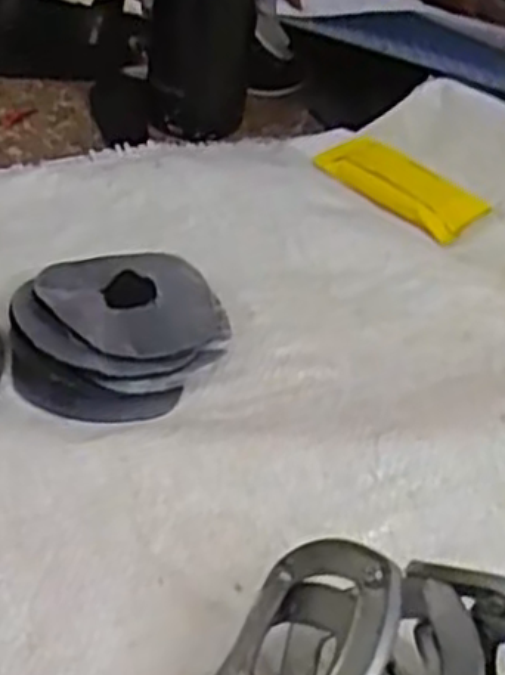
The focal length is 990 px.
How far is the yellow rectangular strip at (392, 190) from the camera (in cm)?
58.4
